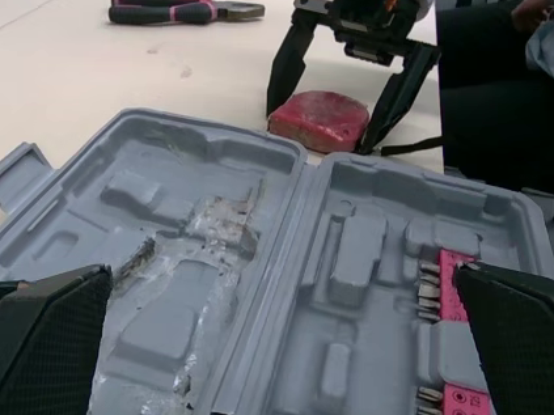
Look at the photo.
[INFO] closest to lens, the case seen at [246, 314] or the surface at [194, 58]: The case seen at [246, 314].
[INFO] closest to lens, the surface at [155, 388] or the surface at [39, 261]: The surface at [155, 388].
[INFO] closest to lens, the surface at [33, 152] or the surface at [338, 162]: The surface at [33, 152].
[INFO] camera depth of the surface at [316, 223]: 257 mm.
